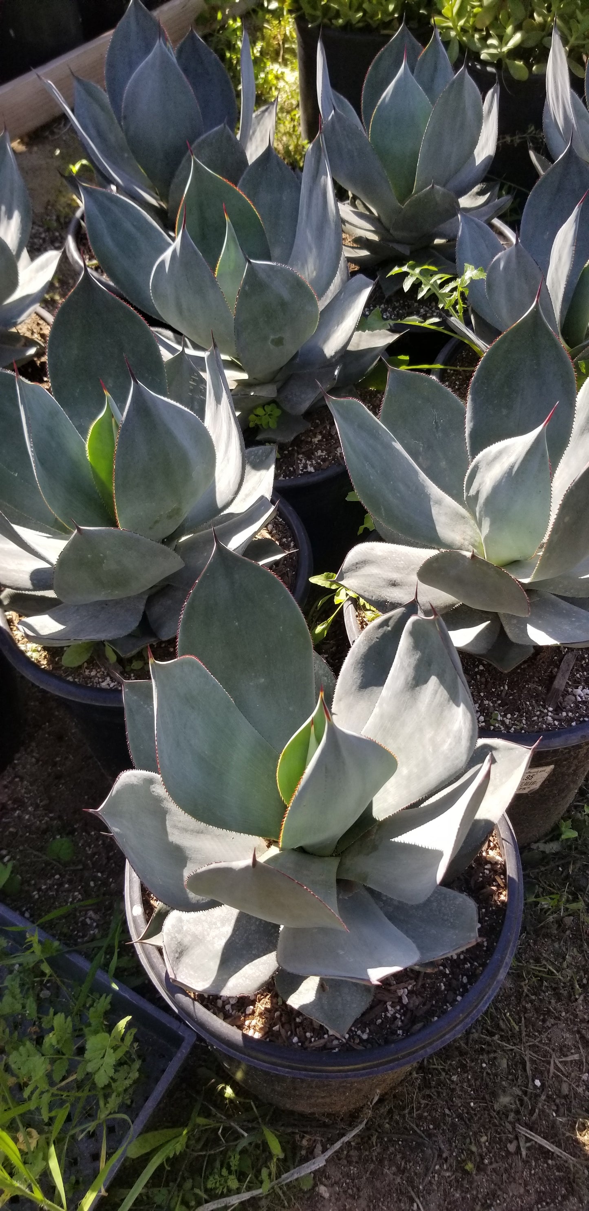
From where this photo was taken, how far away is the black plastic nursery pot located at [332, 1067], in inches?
32.0
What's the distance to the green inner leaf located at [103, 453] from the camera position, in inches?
35.5
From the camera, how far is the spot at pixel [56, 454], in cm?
89.9
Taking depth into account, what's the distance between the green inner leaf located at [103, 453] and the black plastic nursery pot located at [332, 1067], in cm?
49.0
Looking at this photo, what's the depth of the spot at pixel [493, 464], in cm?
83.0
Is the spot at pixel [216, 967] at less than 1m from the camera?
yes
